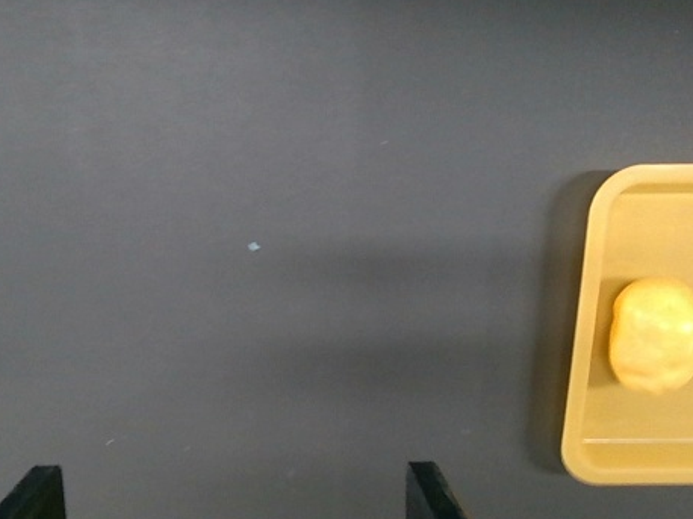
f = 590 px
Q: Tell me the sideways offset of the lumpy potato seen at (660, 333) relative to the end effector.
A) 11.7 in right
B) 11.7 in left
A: A)
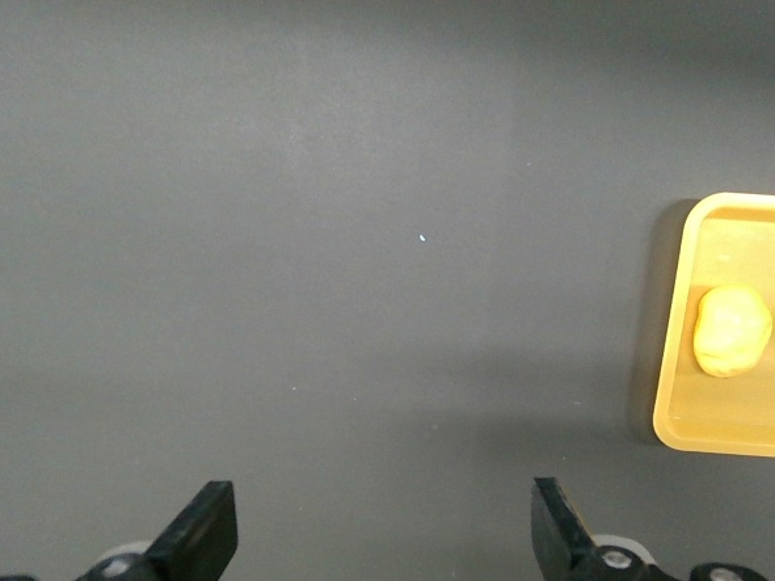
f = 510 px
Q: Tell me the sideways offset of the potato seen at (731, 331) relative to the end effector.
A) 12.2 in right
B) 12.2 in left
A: A)
